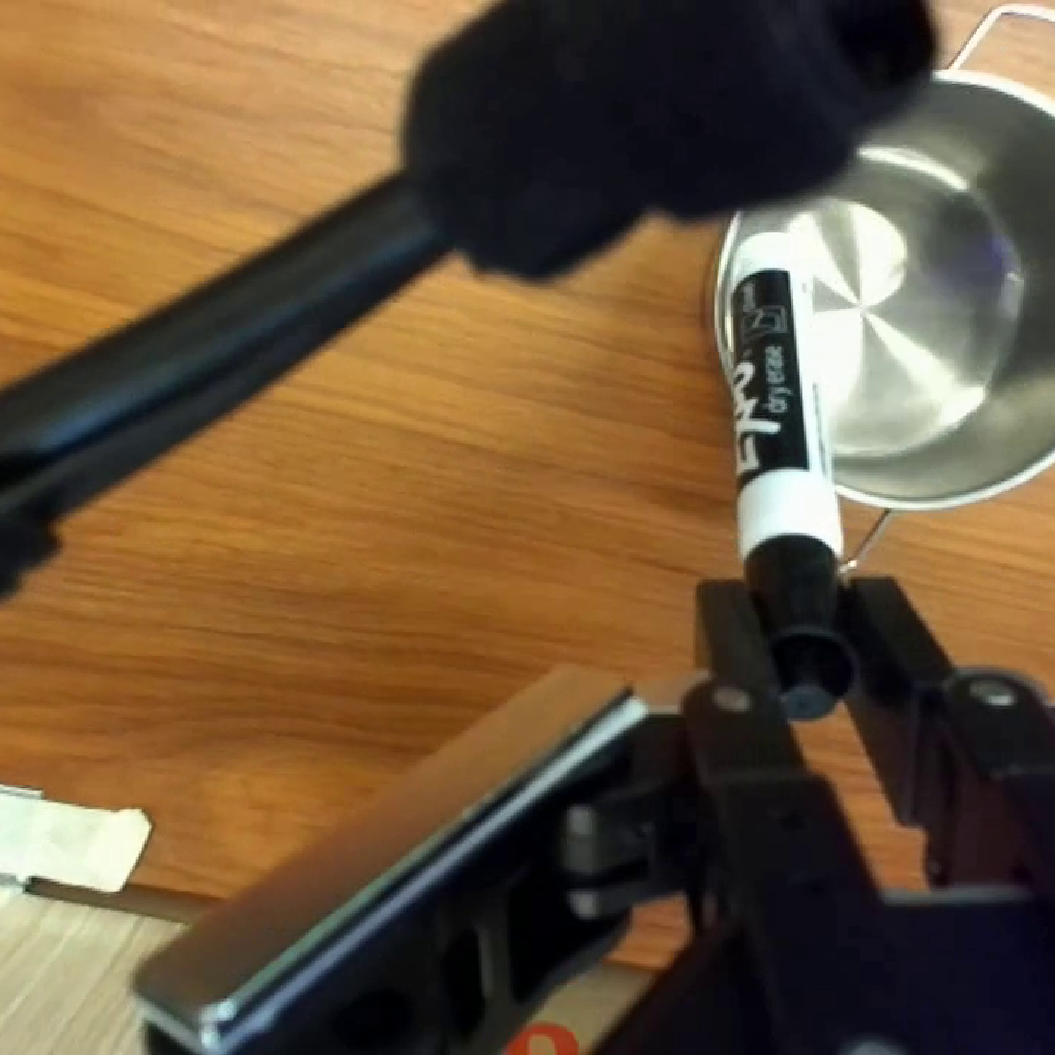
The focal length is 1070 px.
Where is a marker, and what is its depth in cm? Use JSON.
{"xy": [791, 544], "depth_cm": 16.7}
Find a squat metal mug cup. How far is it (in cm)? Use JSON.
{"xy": [967, 243], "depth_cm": 29.6}
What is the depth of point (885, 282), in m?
0.303
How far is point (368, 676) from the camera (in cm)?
31.3
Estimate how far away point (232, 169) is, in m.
0.289
